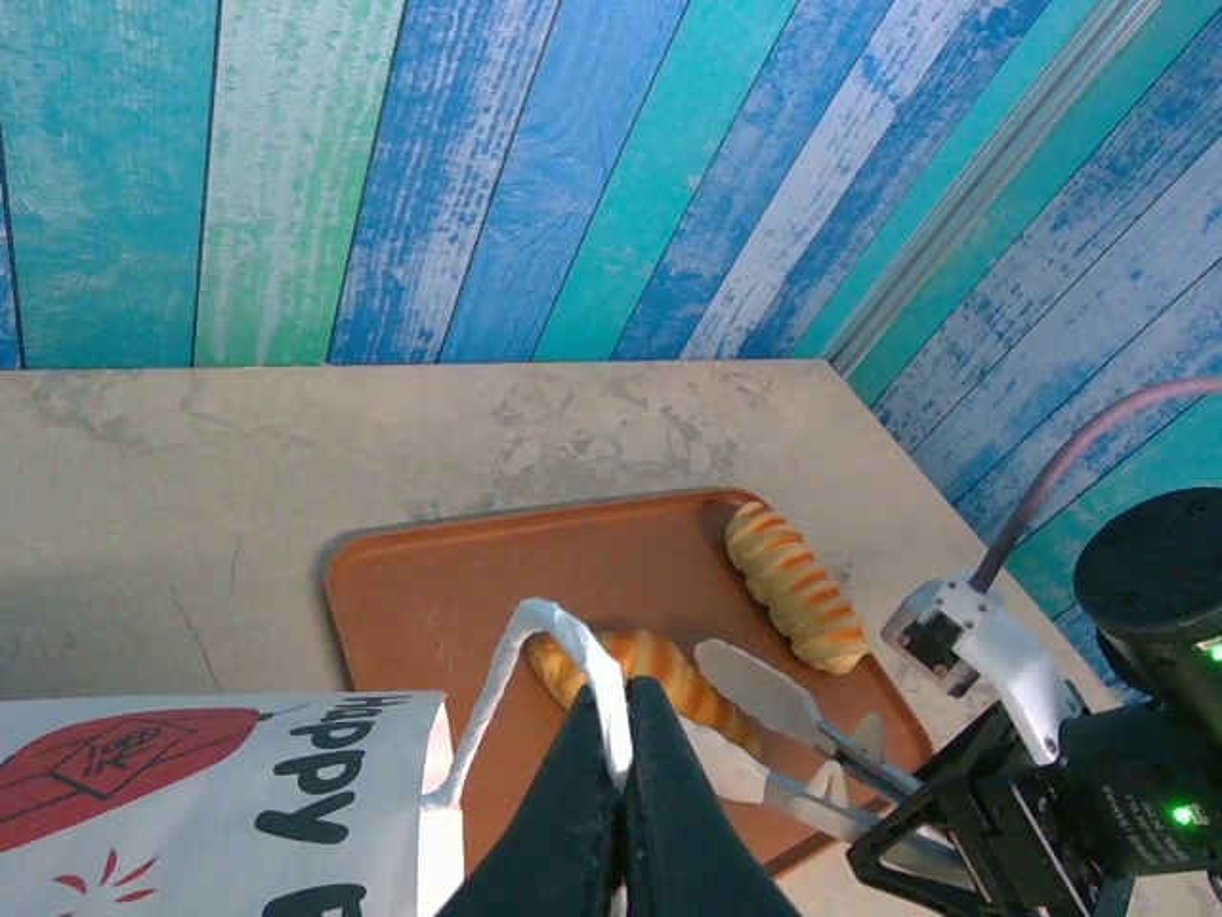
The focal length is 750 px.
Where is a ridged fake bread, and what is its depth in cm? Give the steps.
Position in the image: (812, 612)
Endpoints: (737, 510), (852, 667)
Size in the image = √((852 - 737)² + (667 - 510)²) = 195 px
True size ≈ 14.3 cm
Depth = focal length · true size / size in the image = 750 · 14.3 / 195 = 55.0 cm
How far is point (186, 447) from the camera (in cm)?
45.7
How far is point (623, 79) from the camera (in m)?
0.53
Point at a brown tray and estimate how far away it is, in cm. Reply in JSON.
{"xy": [426, 597], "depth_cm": 45.5}
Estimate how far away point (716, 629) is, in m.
0.54
